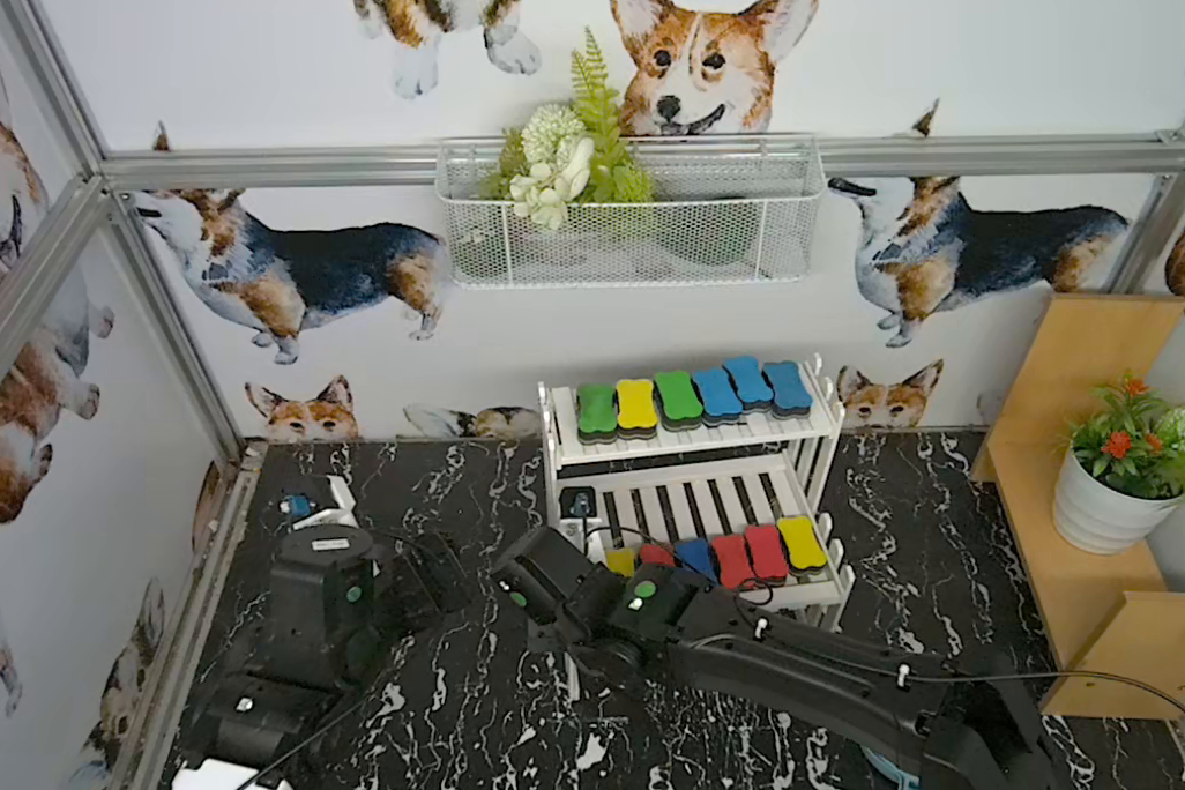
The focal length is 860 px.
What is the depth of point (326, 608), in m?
0.54
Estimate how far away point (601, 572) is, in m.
0.67
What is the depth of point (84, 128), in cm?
89.5
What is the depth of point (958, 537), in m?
1.14
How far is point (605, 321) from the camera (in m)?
1.14
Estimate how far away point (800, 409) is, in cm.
86.0
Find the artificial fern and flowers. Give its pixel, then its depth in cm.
(560, 159), 80.7 cm
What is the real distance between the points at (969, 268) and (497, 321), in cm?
60.4
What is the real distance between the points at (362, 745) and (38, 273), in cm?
56.5
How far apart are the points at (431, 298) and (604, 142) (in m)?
0.38
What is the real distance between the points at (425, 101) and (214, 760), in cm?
71.0
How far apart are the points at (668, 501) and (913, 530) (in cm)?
36.4
